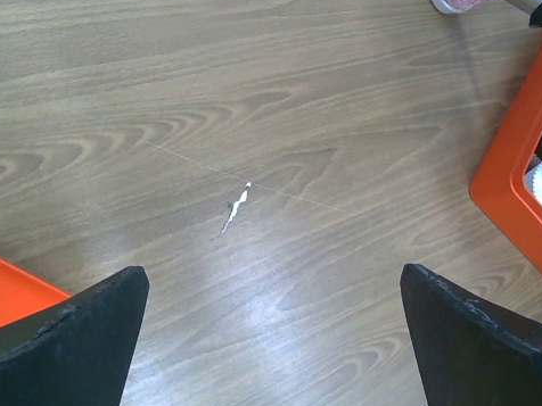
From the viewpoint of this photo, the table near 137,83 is 336 mm away.
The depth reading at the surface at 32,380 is 81 mm.
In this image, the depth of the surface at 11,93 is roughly 300 mm.
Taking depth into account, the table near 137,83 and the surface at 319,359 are 260 mm apart.
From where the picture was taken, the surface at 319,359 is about 359 mm away.
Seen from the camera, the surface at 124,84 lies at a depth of 332 mm.
